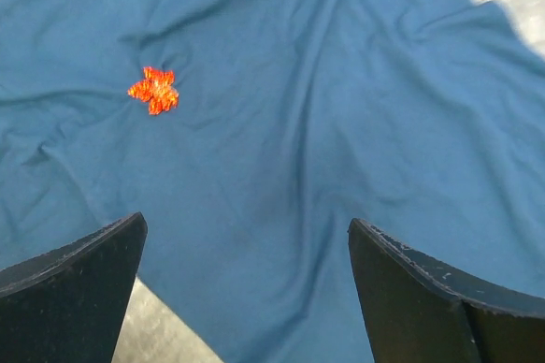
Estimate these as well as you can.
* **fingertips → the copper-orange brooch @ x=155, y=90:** 25.3 cm
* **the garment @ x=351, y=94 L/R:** Right
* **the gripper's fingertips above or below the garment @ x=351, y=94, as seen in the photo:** Below
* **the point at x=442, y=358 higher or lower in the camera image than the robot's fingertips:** Lower
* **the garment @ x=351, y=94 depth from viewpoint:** 37.7 cm
